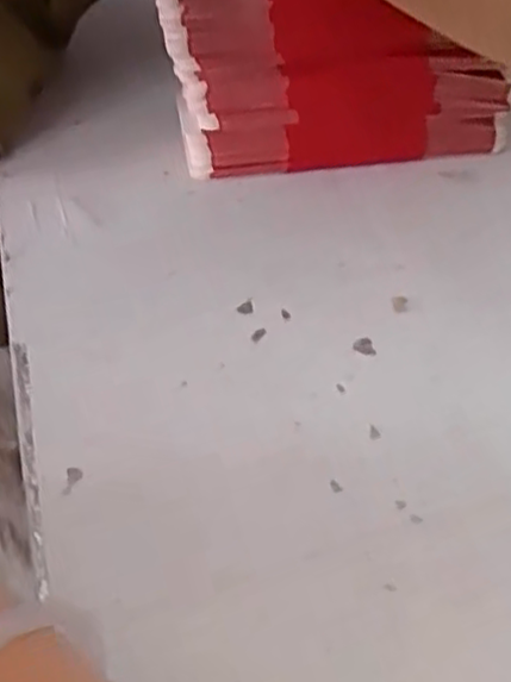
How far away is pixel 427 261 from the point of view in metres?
0.488

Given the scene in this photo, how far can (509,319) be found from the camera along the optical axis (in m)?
0.447

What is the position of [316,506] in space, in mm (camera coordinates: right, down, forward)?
(28, 74, 366)

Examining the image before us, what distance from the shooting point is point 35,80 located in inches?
23.17

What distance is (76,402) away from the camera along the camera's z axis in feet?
1.370

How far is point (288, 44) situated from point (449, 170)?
14.5 cm

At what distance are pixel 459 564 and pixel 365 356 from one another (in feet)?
0.411

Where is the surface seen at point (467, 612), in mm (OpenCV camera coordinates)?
(87, 111, 331)

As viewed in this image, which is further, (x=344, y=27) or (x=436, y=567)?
(x=344, y=27)

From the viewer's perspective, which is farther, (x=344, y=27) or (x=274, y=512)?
(x=344, y=27)

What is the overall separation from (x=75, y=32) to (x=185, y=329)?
0.329 metres

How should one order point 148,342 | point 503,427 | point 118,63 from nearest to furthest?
1. point 503,427
2. point 148,342
3. point 118,63

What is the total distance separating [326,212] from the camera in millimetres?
529

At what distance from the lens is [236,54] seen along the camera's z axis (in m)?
0.496

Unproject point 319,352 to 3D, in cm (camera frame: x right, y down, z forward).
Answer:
(3.5, 0.6, 43.3)

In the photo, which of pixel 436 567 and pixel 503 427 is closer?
pixel 436 567

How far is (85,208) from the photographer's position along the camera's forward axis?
20.70 inches

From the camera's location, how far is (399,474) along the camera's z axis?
375 millimetres

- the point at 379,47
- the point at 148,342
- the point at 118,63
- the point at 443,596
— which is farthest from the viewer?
the point at 118,63

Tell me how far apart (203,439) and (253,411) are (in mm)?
29

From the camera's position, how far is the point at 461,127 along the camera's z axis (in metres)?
0.558

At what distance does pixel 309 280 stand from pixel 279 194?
0.091m

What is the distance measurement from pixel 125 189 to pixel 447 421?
10.88 inches
